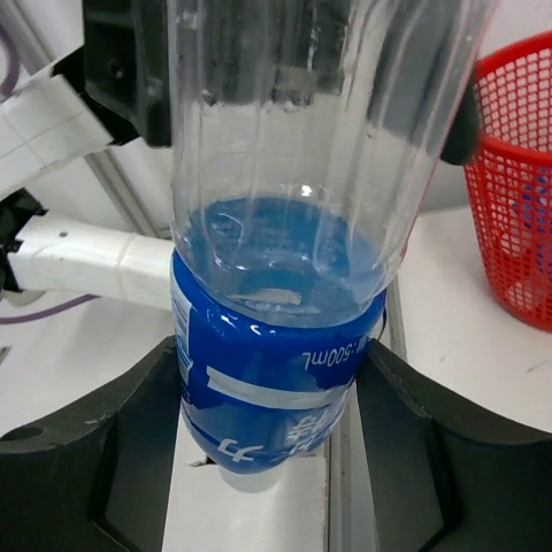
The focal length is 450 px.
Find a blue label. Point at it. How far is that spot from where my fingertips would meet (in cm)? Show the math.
Where the fingertips would meet: pixel (269, 350), depth ≈ 14.9 cm
Blue label: pixel (266, 388), depth ≈ 11.5 cm
Ahead = object depth − fingertip depth = 11.5 − 14.9 = -3.4 cm
Right of the fingertips ≈ 0.0 cm
Down from the fingertips ≈ 0.5 cm
Straight-line distance = √(ahead² + right² + down²) = √((-3.4)² + 0.0² + 0.5²) = 3.4 cm
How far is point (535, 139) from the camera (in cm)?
49.3
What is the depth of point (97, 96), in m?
0.256
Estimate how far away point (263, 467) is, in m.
0.147
